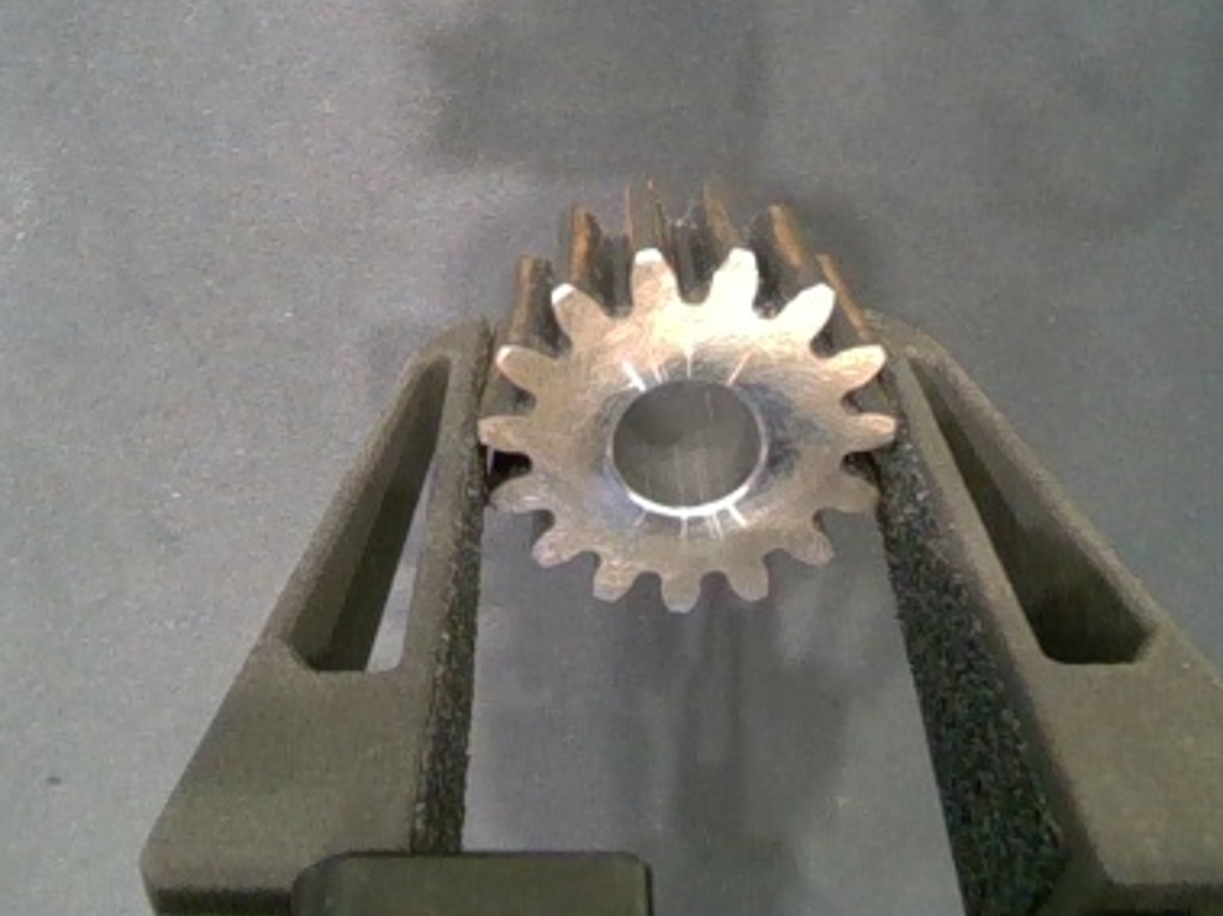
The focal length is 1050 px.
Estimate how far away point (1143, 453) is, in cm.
20.9
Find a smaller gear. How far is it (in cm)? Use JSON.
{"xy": [685, 430], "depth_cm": 10.6}
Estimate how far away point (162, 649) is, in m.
0.225
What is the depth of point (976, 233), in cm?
19.5
